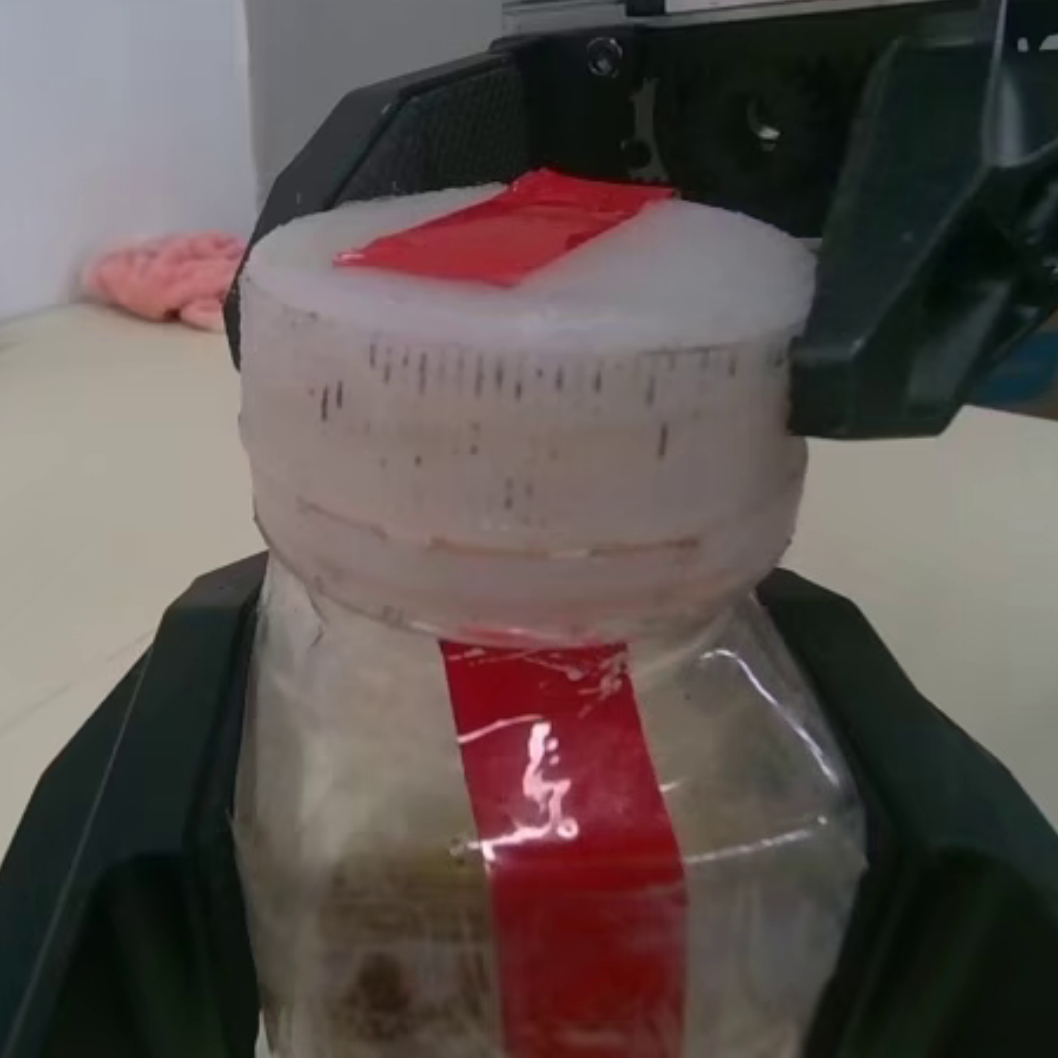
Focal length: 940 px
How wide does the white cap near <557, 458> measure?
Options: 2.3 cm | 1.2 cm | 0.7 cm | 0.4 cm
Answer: 2.3 cm
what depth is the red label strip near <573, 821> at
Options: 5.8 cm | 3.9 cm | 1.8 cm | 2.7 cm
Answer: 5.8 cm
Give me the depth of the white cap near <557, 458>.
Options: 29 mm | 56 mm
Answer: 56 mm
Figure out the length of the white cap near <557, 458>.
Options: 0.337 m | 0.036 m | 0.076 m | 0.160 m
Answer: 0.036 m
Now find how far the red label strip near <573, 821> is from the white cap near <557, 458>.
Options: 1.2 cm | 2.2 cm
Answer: 2.2 cm
